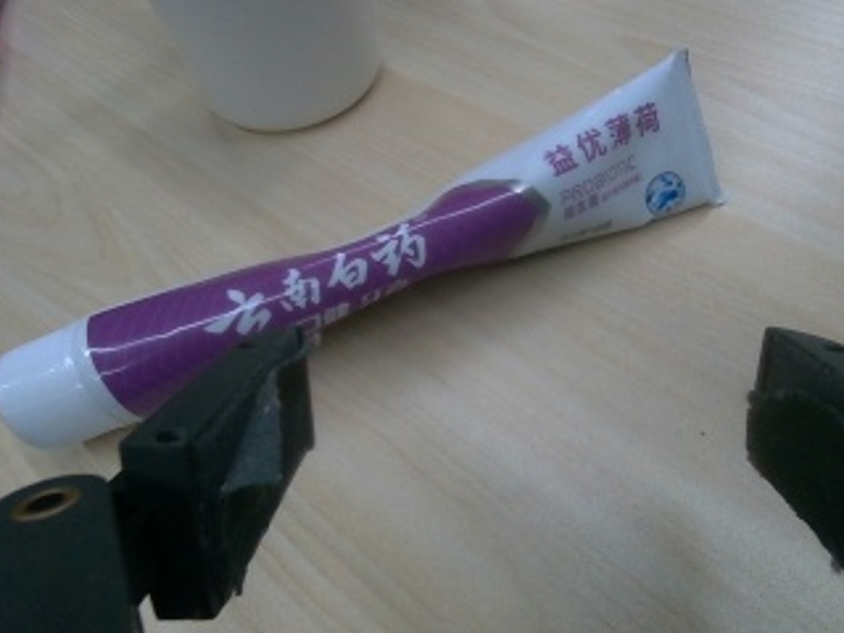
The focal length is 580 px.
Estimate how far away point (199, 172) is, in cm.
20.3
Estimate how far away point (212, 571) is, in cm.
6.5
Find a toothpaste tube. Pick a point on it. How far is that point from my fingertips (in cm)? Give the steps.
Where the fingertips would meet: pixel (521, 349), depth ≈ 11.2 cm
Toothpaste tube: pixel (615, 170), depth ≈ 15.4 cm
Forward = object depth - fingertip depth = 15.4 - 11.2 = 4.2 cm
Right of the fingertips ≈ 2.9 cm
Down from the fingertips ≈ -4.6 cm
Straight-line distance = sqrt(forward^2 + right^2 + down^2) = sqrt(4.2^2 + 2.9^2 + (-4.6)^2) = 6.9 cm
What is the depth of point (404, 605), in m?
0.123
